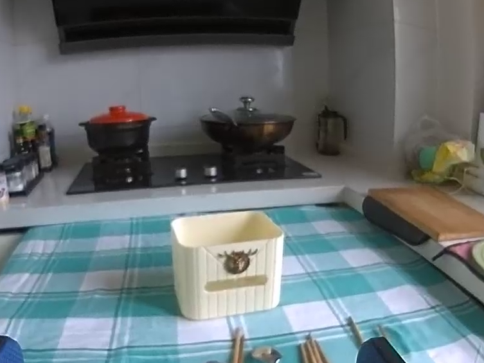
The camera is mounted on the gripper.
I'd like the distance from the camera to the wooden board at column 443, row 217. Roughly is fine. Approximately 74 centimetres.
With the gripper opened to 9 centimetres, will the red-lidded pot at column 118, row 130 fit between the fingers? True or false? False.
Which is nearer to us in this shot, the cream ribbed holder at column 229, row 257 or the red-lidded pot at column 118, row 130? The cream ribbed holder.
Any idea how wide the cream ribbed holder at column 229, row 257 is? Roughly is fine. Approximately 16 centimetres.
